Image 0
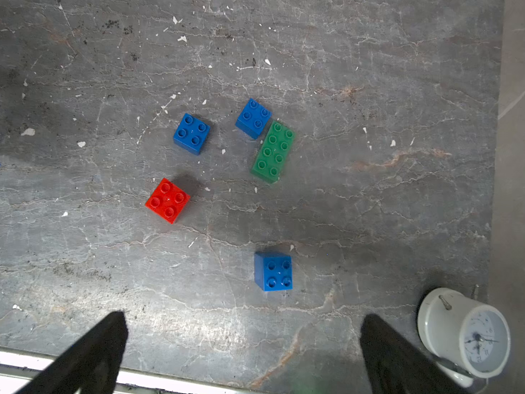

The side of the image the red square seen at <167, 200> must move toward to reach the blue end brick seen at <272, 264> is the right.
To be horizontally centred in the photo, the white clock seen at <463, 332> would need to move left.
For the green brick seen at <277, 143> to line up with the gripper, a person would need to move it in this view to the left.
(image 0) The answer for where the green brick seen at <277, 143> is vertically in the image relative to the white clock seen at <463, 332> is up.
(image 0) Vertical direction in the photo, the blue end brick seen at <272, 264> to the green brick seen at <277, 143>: up.
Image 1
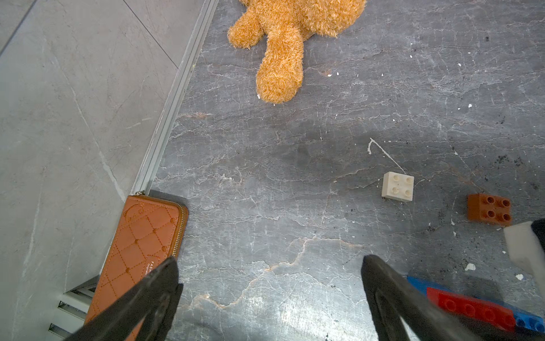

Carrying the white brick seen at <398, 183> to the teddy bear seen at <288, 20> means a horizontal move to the left in the frame.
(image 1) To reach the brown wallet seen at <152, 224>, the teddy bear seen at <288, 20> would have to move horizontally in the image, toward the left.
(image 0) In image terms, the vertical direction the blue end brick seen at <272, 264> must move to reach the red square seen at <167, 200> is up.
